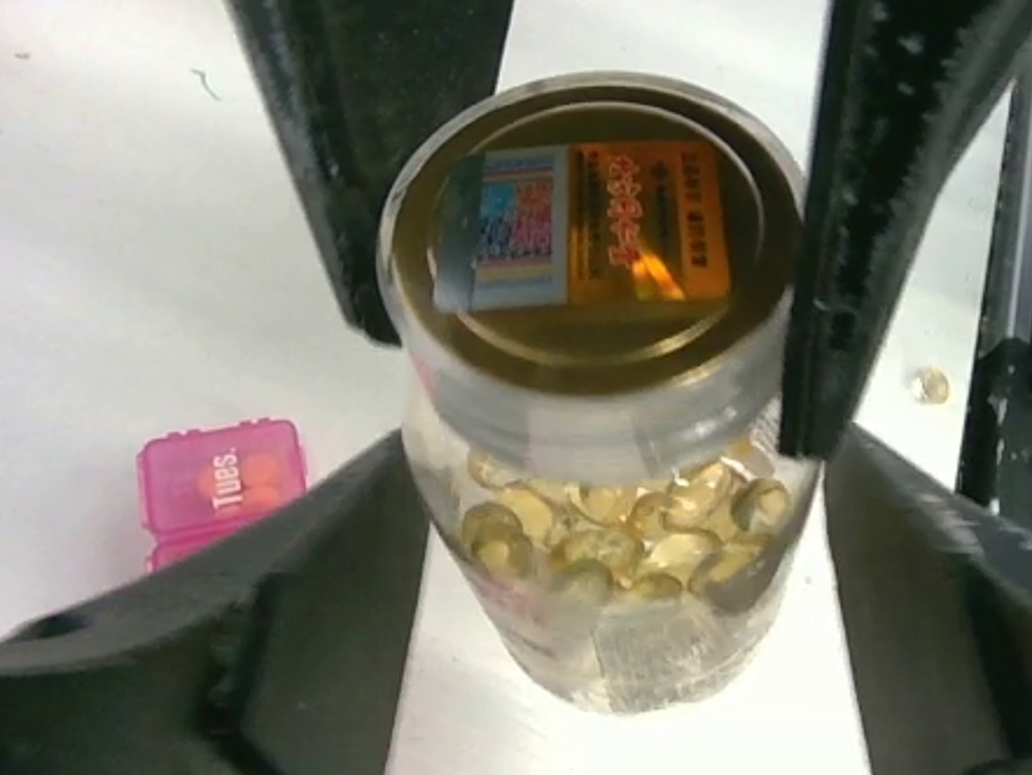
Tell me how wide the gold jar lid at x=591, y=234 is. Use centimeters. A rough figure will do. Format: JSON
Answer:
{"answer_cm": 3}
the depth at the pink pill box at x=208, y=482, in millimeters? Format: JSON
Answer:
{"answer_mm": 233}
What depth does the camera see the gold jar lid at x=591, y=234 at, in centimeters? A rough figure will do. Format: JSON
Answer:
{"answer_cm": 8}
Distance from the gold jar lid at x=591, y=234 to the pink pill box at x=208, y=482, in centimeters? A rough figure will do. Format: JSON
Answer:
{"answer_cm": 19}
